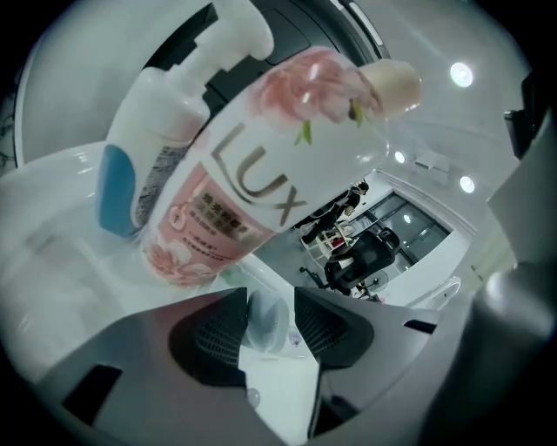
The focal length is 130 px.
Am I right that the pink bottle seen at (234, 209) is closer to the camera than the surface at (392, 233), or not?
Yes.

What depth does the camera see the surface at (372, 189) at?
528.1 cm.

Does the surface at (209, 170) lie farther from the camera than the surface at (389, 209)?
No.

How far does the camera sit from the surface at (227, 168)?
4.2 cm.

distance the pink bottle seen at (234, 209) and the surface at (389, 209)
651.8 cm.

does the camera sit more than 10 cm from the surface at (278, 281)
Yes.

